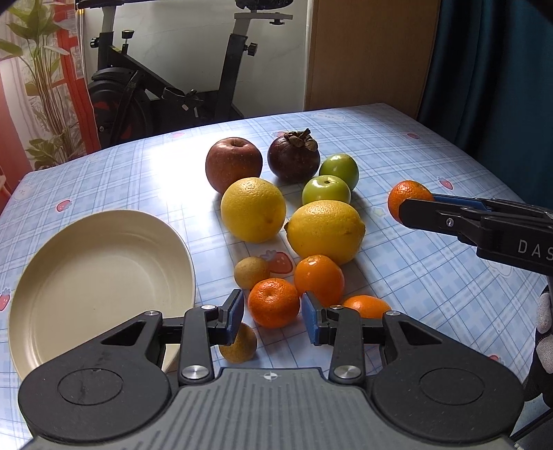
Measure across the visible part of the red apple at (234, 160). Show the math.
Actual size ≈ 6.0 cm
Edge pixels: (206, 174), (258, 149)
Apparent size = √((258 - 206)² + (174 - 149)²) = 58 px
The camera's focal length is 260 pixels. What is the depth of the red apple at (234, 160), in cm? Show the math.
Distance from the camera = focal length × actual size / apparent size = 260 × 6.0 / 58 = 26.9 cm
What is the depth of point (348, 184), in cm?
27.0
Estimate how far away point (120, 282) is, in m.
0.199
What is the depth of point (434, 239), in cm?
24.9
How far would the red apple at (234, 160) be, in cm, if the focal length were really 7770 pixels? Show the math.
Distance from the camera = focal length × actual size / apparent size = 7770 × 6.0 / 58 = 803.8 cm
